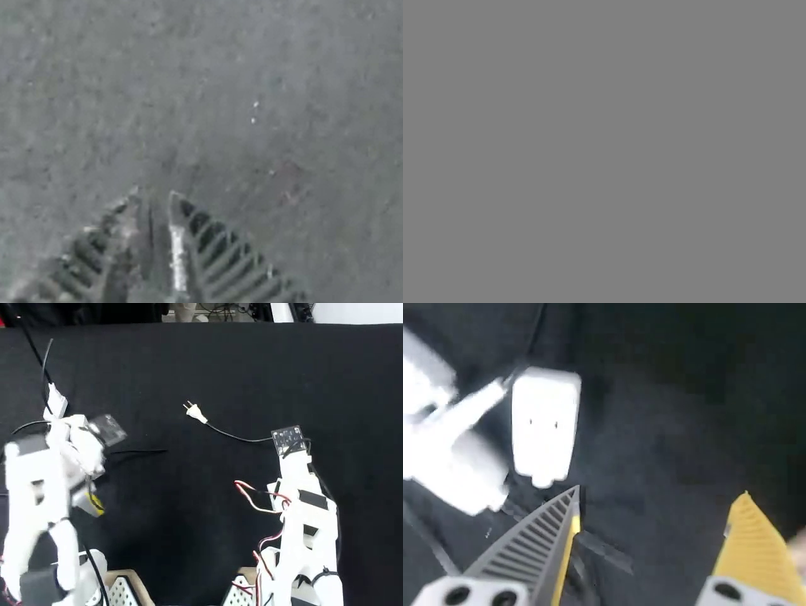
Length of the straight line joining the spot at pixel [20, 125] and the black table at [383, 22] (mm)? About 85 millimetres.
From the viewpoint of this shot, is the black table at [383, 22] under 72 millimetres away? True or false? false
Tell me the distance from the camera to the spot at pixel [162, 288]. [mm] That's 138 millimetres.
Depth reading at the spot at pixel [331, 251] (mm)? Somewhere near 145 millimetres.
